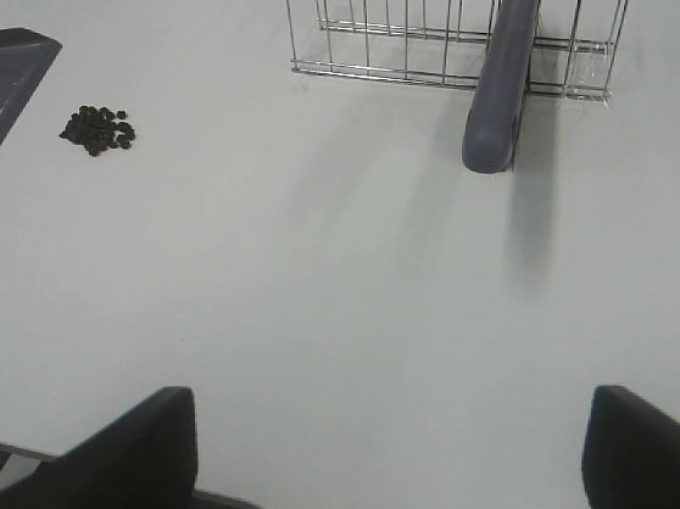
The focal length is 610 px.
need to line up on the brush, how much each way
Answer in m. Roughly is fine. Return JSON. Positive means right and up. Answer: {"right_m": 0.07, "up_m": 0.05}
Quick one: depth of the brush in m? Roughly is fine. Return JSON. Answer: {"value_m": 0.35}
